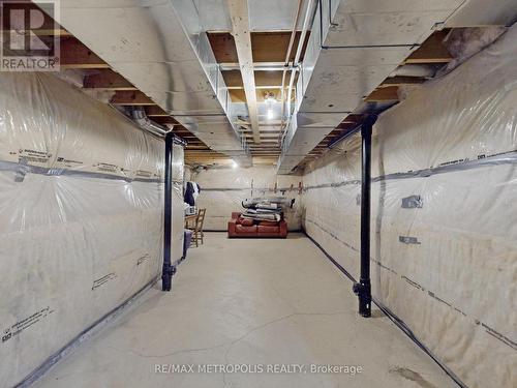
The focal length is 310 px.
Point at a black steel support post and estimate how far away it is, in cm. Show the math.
Pixel: (366, 218)
Endpoints: (364, 316), (370, 115)
Apparent size = sqrt((370 - 364)^2 + (316 - 115)^2) = 201 px
Physical size ≈ 220.5 cm
Depth = focal length * physical size / apparent size = 310 * 220.5 / 201 = 340.1 cm
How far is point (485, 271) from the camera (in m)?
2.238
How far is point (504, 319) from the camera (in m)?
2.119
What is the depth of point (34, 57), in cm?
239.0
